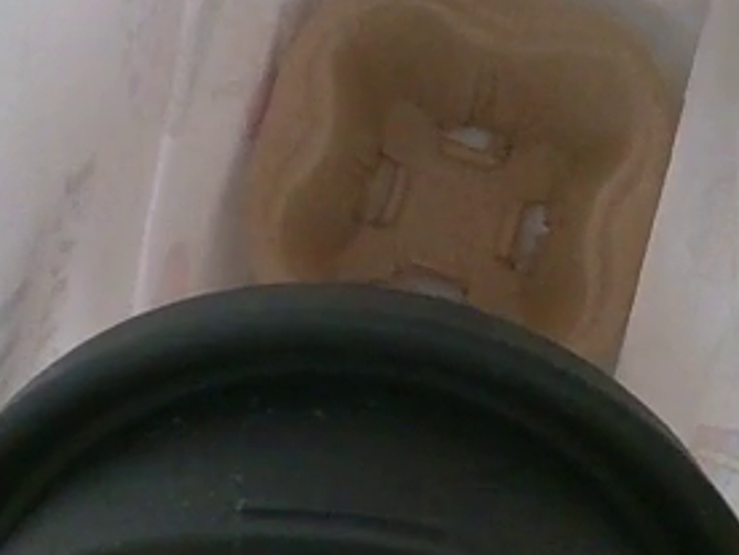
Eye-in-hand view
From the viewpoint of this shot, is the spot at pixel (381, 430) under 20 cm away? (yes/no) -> Yes.
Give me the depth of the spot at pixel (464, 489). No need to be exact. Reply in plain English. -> The camera is separated from the spot at pixel (464, 489) by 8 cm.
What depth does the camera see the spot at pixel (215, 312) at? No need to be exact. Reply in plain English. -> The range from the camera to the spot at pixel (215, 312) is 9 cm.
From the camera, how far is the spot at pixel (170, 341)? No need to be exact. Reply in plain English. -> The camera is separated from the spot at pixel (170, 341) by 8 cm.
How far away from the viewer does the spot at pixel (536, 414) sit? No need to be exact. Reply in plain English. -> The photo places the spot at pixel (536, 414) at a depth of 9 cm.
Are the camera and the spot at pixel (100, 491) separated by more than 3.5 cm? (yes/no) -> Yes.
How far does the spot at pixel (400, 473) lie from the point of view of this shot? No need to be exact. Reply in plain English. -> The range from the camera to the spot at pixel (400, 473) is 8 cm.
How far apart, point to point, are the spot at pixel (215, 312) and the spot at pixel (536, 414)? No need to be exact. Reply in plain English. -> Measured in 3D, the distance from the spot at pixel (215, 312) to the spot at pixel (536, 414) is 3 cm.
